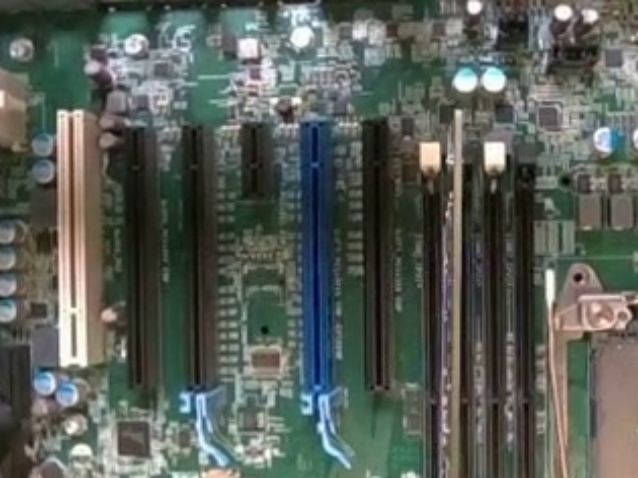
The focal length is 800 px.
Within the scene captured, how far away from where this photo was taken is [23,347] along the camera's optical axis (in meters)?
0.282

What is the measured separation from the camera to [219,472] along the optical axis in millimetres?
274

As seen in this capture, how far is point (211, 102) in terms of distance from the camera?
0.282 metres

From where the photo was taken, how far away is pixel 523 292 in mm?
260

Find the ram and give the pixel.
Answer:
(454,298)

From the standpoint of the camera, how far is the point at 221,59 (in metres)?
0.283

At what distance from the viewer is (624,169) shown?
0.260m

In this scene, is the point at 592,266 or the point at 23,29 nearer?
the point at 592,266

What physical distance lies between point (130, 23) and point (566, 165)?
15.8 cm

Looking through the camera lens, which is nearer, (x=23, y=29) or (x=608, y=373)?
(x=608, y=373)

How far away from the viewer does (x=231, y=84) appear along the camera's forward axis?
28.2 centimetres

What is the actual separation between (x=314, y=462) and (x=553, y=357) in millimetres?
89

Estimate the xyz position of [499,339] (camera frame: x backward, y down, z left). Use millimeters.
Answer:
(-260, 33, -60)

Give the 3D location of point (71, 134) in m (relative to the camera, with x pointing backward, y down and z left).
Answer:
(-0.273, -0.034, 0.081)

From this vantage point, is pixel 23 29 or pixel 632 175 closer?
pixel 632 175

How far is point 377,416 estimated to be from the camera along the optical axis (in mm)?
268

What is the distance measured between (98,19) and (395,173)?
118 mm

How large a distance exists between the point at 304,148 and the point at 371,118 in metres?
0.025
